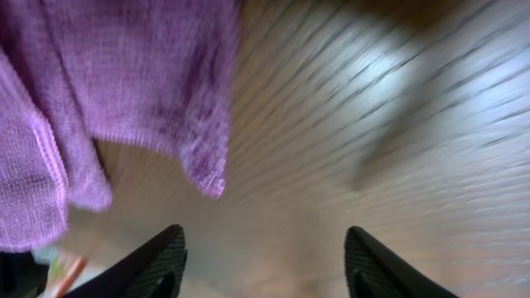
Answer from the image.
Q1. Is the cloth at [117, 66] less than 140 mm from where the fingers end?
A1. Yes

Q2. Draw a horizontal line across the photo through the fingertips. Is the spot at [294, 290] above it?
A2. No

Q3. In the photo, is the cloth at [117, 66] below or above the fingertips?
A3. Above

